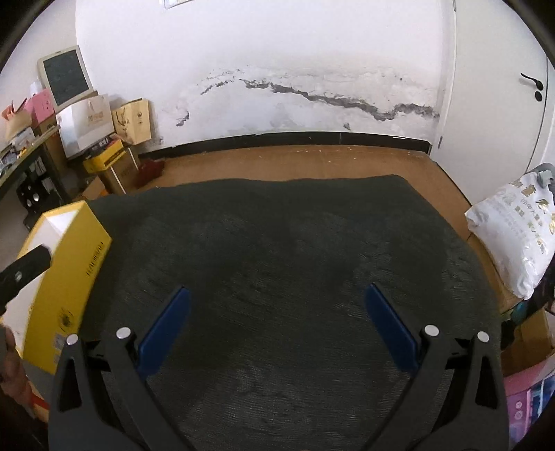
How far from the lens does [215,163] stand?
4.683 feet

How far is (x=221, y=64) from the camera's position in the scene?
107.3cm

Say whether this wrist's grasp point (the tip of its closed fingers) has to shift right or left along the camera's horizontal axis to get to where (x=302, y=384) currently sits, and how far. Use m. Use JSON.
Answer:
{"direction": "right", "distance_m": 0.024}

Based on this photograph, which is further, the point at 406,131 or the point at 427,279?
the point at 406,131

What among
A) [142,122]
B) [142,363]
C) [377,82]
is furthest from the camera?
[142,122]

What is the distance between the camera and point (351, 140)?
1.462 metres

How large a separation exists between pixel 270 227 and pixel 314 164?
3.577 feet

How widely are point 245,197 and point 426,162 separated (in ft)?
5.313

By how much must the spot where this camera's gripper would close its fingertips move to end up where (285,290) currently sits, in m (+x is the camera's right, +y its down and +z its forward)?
(0.007, 0.043, 0.132)

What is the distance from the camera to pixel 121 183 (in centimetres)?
120.2

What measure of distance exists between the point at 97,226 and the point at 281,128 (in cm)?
140.3

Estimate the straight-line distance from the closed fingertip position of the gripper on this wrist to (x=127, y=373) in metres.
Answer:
0.100

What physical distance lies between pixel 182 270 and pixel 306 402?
24.3cm

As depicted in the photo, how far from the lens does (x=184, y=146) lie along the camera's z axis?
151.9cm

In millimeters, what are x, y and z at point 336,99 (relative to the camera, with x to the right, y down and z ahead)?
(405, -895, 1255)

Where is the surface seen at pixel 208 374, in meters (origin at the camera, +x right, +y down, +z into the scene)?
(-0.079, 0.166, 0.187)

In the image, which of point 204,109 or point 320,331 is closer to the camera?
point 320,331

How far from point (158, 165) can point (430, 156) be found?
221.3cm

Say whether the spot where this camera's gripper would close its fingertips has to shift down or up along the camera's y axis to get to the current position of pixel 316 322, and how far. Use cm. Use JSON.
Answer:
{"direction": "down", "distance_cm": 7.5}

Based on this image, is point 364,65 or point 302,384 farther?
point 364,65

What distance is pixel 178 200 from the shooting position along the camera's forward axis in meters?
0.411

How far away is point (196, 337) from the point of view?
220mm

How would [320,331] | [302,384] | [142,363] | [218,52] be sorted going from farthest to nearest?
[218,52] > [320,331] > [302,384] > [142,363]

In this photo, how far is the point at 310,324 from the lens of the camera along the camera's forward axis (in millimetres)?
227

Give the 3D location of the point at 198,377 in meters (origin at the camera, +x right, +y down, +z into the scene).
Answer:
(-0.091, 0.170, 0.184)

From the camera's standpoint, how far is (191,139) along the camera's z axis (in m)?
1.486

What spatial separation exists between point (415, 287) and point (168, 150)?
6.087ft
